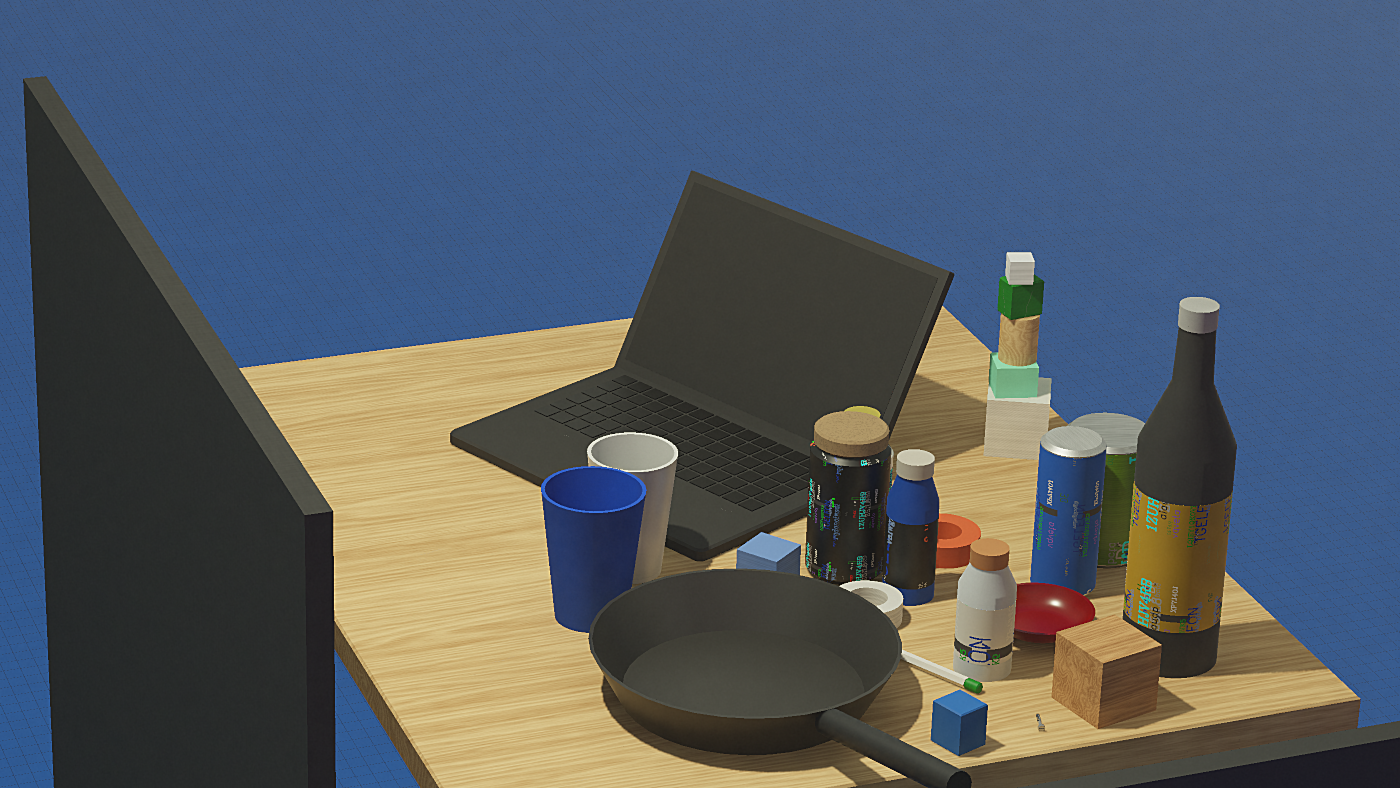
### Tell me how far it is between the laptop at (737, 363) and the cube at (1017, 424). (Unit: m)
0.25 meters.

### Is the breadth of the can at (1068, 508) smaller than 0.07 meters? Answer yes or no.
Yes.

### What's the span of the can at (1068, 508) along its longest direction (m)?
0.13 meters.

